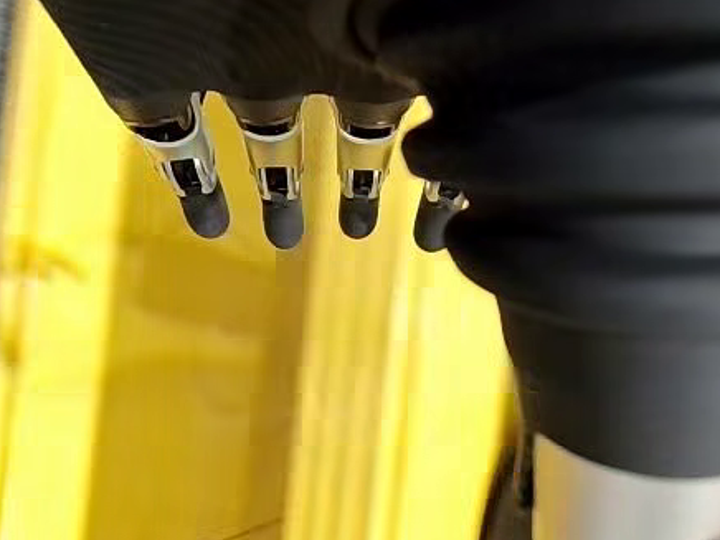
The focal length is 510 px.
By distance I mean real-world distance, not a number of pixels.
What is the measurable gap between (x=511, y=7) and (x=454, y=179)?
1.9 cm

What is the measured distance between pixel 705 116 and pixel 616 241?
0.012 metres

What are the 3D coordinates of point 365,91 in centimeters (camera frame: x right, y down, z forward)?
(0.1, -3.3, 10.4)

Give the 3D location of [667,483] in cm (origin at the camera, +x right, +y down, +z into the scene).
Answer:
(3.7, 2.6, 6.3)

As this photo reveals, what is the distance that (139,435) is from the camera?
0.535 meters

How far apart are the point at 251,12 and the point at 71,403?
50.5cm

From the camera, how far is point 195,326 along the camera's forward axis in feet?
1.987

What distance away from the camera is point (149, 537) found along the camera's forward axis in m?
0.538

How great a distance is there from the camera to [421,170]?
7.3cm

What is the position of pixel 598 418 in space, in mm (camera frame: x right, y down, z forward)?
(29, 18, 63)

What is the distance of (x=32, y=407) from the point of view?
1.447 feet

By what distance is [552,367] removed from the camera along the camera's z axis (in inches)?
2.60

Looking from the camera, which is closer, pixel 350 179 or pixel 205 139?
pixel 205 139

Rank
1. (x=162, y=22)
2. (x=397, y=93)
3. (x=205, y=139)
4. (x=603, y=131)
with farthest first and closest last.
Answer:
(x=205, y=139) → (x=397, y=93) → (x=162, y=22) → (x=603, y=131)

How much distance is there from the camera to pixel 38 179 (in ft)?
1.534

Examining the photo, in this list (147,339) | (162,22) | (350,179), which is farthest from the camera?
(147,339)

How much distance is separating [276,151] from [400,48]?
0.090 meters

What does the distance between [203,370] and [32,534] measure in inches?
9.64

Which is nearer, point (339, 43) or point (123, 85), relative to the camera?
point (339, 43)

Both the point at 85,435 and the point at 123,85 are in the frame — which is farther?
the point at 85,435

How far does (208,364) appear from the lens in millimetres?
619

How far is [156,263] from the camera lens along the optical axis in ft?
1.851

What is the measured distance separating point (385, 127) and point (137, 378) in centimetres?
49.2
